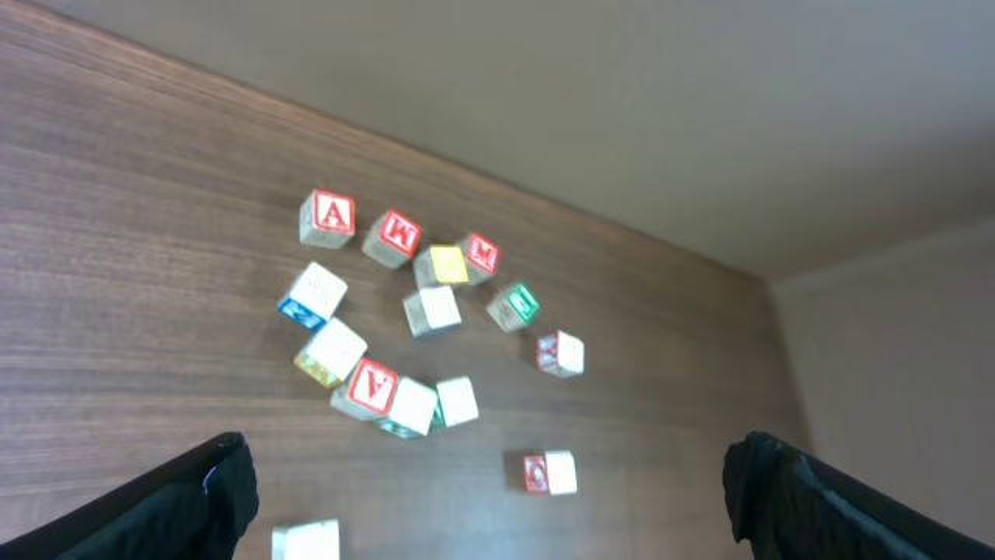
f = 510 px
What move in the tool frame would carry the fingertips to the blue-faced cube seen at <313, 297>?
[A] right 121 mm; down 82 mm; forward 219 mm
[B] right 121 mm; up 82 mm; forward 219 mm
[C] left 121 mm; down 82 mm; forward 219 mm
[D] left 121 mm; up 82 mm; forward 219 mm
C
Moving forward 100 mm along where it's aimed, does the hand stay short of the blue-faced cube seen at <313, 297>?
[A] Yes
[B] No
A
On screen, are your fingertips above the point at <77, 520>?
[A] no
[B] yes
B
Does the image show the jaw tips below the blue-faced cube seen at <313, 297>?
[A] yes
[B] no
A
